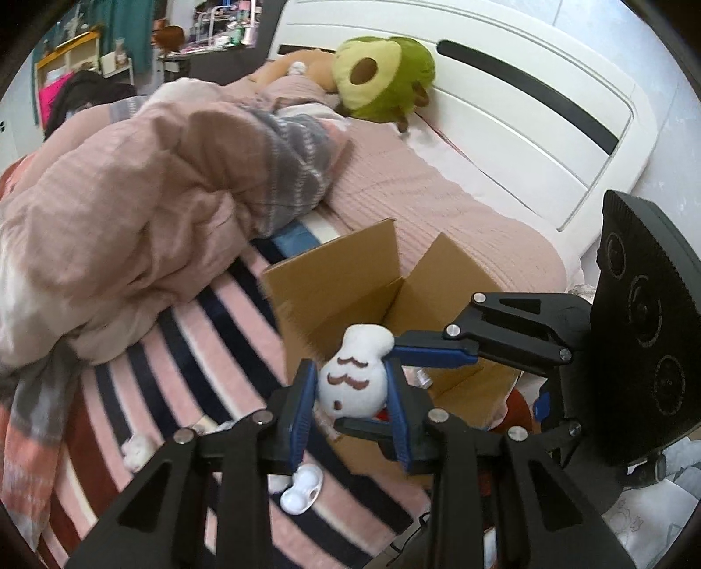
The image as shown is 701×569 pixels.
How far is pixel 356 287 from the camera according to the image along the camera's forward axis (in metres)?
0.25

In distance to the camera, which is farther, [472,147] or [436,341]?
[472,147]

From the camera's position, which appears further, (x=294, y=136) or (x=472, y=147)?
(x=472, y=147)

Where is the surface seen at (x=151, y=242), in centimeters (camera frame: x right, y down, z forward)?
(-22.9, -6.3, 24.4)

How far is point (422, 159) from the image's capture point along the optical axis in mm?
537

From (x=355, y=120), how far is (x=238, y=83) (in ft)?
2.11

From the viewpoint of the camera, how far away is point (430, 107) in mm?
587

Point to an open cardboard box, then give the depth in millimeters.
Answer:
(351,280), 248 millimeters

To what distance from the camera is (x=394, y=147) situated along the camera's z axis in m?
0.53

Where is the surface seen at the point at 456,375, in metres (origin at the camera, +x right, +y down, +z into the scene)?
(0.125, 0.092, 0.286)

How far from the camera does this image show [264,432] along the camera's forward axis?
0.238ft

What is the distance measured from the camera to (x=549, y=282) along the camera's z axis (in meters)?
0.36

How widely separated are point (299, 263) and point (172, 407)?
9.67 inches

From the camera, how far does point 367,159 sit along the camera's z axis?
50.4cm

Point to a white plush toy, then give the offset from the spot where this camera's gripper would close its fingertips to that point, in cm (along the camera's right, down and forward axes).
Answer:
(355, 381), offset (0.3, 0.0, -2.5)

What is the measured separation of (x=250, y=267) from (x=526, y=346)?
1.264ft

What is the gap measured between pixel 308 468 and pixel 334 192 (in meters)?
0.45

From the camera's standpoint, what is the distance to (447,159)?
55.7 centimetres

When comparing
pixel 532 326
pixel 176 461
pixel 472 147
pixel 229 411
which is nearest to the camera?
pixel 176 461
